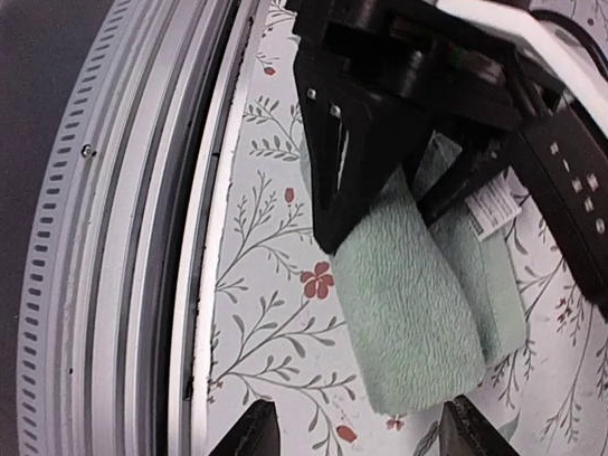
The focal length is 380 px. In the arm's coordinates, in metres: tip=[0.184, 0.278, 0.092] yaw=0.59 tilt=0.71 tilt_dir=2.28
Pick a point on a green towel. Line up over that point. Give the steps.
Green towel: at (428, 315)
Going straight down, the gripper lands at: (370, 390)
Offset right in the picture ~ 0.022 m
Offset up in the picture ~ 0.027 m
Picture right, in the arm's axes = (cos(yaw), sin(yaw)) = (cos(0.59), sin(0.59)) = (0.831, 0.556)
Picture up, in the arm's axes = (-sin(yaw), cos(yaw)) = (-0.556, 0.831)
Move = offset right * picture right + offset up * picture up = 0.022 * (0.831, 0.556) + 0.027 * (-0.556, 0.831) = (0.003, 0.035) m
Target = tip + move = (0.184, 0.278) + (0.003, 0.035) = (0.187, 0.313) m
Length of the move = sqrt(0.003**2 + 0.035**2) = 0.035 m
Lined up to begin with (within 0.02 m)? 0.035 >= 0.02, so no
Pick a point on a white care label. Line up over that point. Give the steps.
White care label: at (493, 207)
Going straight down, the gripper lands at: (370, 390)
Offset right in the picture ~ 0.063 m
Offset up in the picture ~ 0.079 m
Picture right, in the arm's axes = (cos(yaw), sin(yaw)) = (cos(0.59), sin(0.59)) = (0.831, 0.556)
Picture up, in the arm's axes = (-sin(yaw), cos(yaw)) = (-0.556, 0.831)
Move = offset right * picture right + offset up * picture up = 0.063 * (0.831, 0.556) + 0.079 * (-0.556, 0.831) = (0.008, 0.101) m
Target = tip + move = (0.184, 0.278) + (0.008, 0.101) = (0.192, 0.379) m
Length of the move = sqrt(0.008**2 + 0.101**2) = 0.101 m
Lined up to begin with (within 0.02 m)? 0.101 >= 0.02, so no
